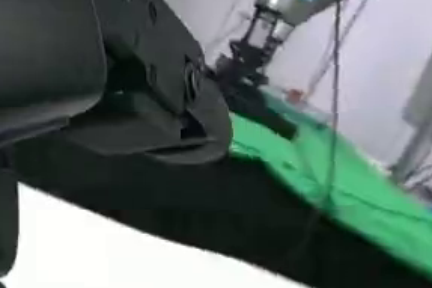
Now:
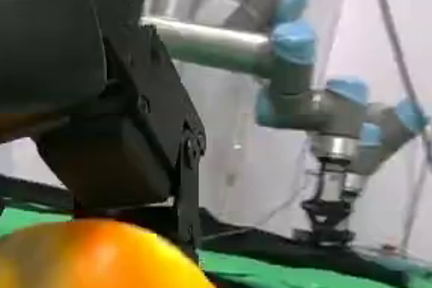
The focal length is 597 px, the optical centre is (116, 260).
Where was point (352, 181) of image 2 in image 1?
[280, 30]
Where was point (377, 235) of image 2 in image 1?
[288, 81]
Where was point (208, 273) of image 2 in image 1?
hidden
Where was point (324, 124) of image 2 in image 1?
out of view
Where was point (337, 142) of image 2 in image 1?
out of view
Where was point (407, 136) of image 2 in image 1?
out of view
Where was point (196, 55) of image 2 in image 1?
out of view
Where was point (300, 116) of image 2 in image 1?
out of view
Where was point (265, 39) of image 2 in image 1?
out of view
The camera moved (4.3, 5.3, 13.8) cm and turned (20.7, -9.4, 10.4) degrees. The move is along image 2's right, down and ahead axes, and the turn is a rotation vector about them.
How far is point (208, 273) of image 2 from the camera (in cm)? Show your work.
In image 1: hidden, so can't triangulate
Depth ≈ 63.6 cm
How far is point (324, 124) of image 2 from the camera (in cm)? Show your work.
In image 1: out of view, so can't triangulate
Depth ≈ 103.8 cm
